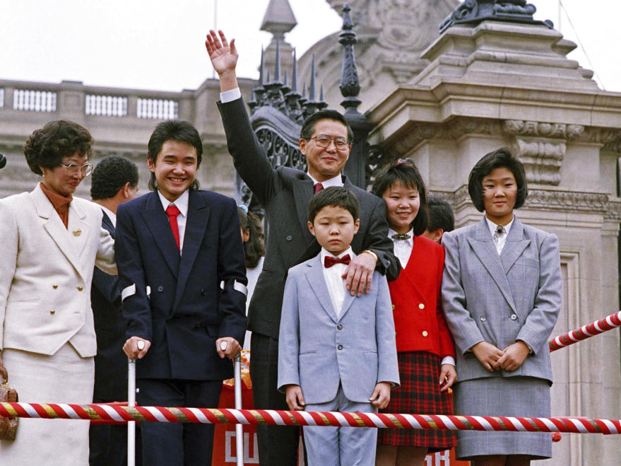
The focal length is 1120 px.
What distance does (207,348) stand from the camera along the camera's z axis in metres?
5.20

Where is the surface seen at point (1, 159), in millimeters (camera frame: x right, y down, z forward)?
(-1635, -388, 5921)

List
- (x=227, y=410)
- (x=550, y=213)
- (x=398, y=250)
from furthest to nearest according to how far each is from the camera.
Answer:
(x=550, y=213) → (x=398, y=250) → (x=227, y=410)

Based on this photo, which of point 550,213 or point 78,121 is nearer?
point 550,213

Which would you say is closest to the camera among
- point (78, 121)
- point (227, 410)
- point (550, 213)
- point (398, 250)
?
point (227, 410)

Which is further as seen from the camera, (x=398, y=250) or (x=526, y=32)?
(x=526, y=32)

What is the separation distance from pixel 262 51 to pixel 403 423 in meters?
5.27

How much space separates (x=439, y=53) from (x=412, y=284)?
324cm

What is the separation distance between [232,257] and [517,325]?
4.68 feet

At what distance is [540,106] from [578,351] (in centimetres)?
170

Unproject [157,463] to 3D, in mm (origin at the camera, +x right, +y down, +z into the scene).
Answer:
(-674, 1017, 4949)

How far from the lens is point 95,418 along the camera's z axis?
4476 millimetres

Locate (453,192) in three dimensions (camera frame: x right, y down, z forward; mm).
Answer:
(990, -278, 7735)

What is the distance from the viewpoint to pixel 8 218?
5226mm

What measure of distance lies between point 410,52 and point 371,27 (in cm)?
114

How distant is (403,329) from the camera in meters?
5.49

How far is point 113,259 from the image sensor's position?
5621 millimetres

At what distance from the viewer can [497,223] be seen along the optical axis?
580cm

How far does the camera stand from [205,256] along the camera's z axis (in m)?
5.38

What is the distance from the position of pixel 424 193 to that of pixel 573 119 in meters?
2.32

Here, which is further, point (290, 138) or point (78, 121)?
point (78, 121)

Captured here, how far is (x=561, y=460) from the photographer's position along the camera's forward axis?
7.68 m

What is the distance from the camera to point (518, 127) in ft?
25.1
